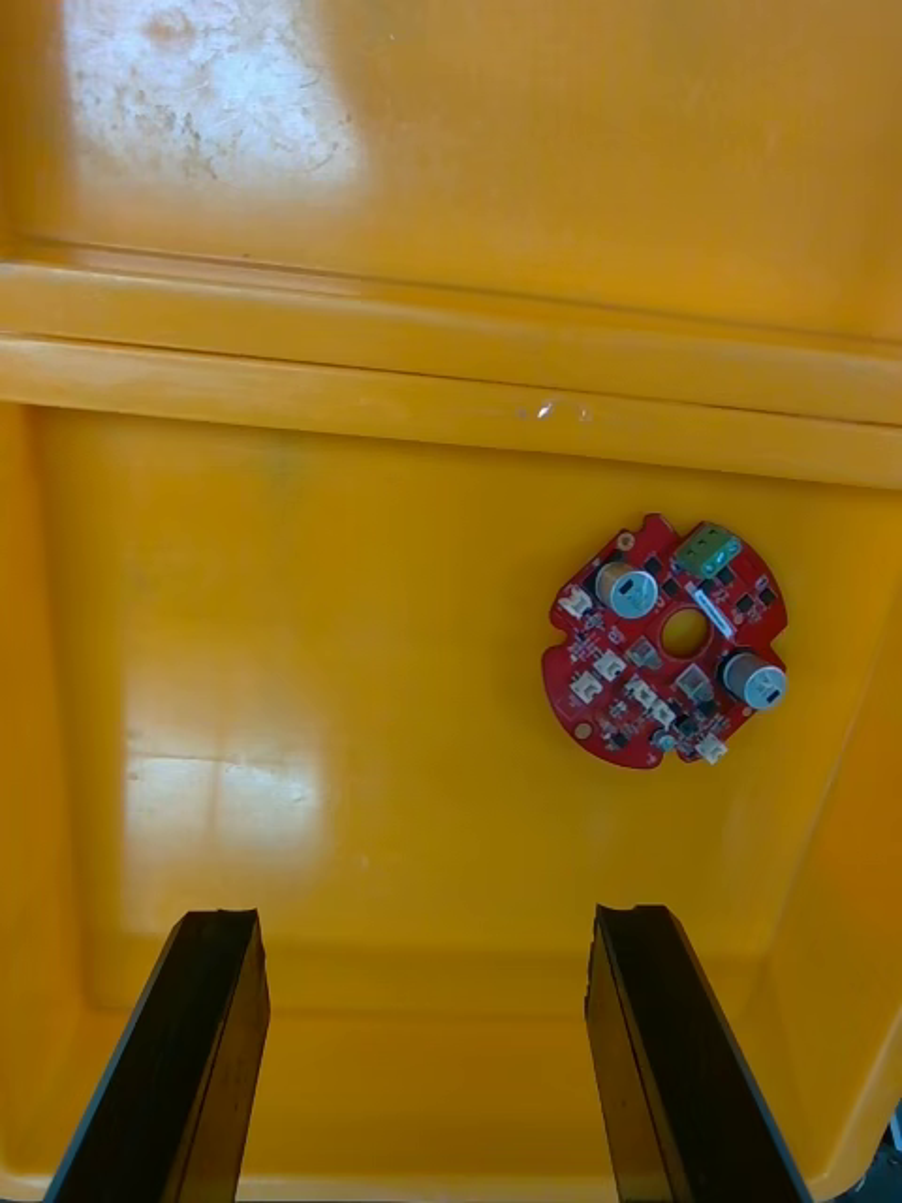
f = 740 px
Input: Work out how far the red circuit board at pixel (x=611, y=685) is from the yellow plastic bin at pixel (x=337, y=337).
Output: Approximately 0.154 metres
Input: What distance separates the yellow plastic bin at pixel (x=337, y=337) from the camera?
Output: Approximately 0.165 metres
